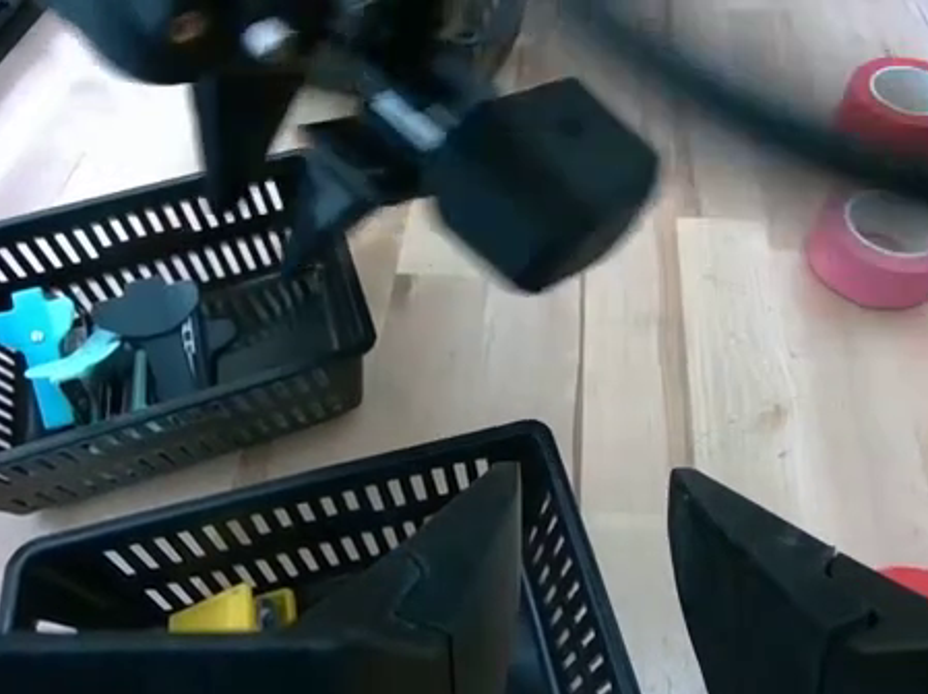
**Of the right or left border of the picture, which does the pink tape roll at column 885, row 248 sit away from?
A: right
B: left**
B

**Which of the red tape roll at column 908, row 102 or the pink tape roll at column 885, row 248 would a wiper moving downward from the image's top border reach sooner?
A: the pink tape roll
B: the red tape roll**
B

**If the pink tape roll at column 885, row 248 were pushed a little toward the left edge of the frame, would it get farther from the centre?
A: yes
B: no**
B

